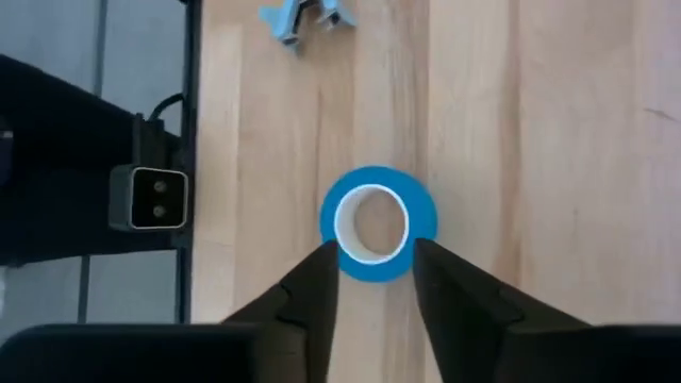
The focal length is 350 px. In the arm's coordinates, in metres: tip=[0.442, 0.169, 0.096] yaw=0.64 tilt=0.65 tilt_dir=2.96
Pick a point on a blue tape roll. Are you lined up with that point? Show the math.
Blue tape roll: at (367, 180)
Spot straight below the gripper: (439, 241)
Offset right in the image ~ -0.031 m
Offset up in the image ~ 0.033 m
Image right, in the arm's axes = (cos(yaw), sin(yaw)) = (cos(0.64), sin(0.64)) = (0.802, 0.597)
Image up, in the arm's axes = (-sin(yaw), cos(yaw)) = (-0.597, 0.802)
Move = offset right * image right + offset up * image up = -0.031 * (0.802, 0.597) + 0.033 * (-0.597, 0.802) = (-0.045, 0.008) m
New position = tip + move = (0.442, 0.169) + (-0.045, 0.008) = (0.397, 0.177) m
Length of the move = sqrt((-0.045)**2 + 0.008**2) = 0.046 m
Lined up (within 0.02 m)? 0.046 >= 0.02, so no
